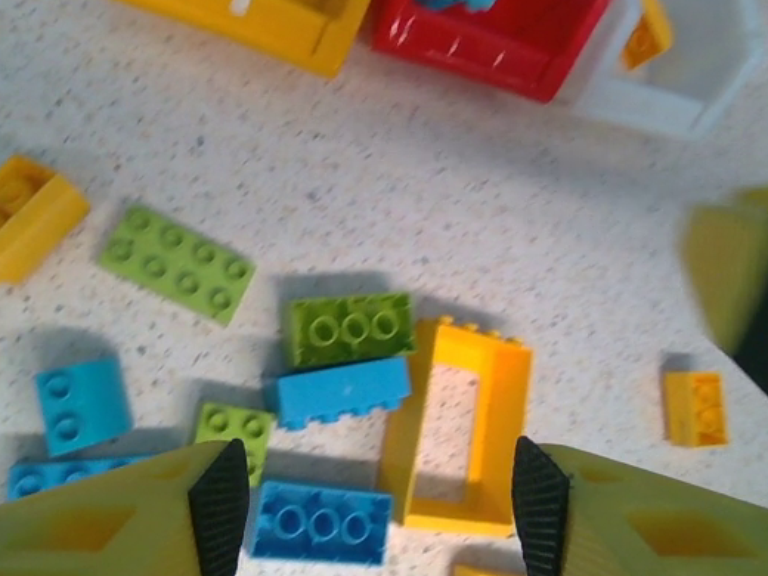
The axial distance from the jaws to the blue block located at <340, 390> is 13.8 cm.
In the comparison of the small blue cube located at <81, 403> and the tilted yellow brick located at <8, 217>, the gripper's nearest is the small blue cube.
To be in line with the flat green plate located at <177, 262>, the fingertips should slide 9.4 cm to the left.
Relative to the jaws, the side-to-side position of the blue block located at <340, 390> is 1.9 cm to the left.
Measured sideways from the fingers, the position of the dark green brick located at <349, 328> is 1.6 cm to the left.
In camera coordinates, the flat green plate located at <177, 262> has a depth of 26.2 cm.
